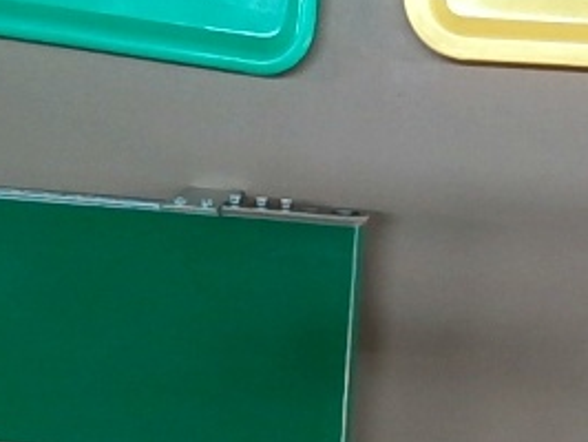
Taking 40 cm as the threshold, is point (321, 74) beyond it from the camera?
yes
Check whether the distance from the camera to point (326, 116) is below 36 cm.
no
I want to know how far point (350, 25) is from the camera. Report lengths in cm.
52.1 cm
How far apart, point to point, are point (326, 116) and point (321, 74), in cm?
2.6 cm
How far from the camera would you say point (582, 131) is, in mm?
508 mm
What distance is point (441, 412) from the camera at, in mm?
560 mm
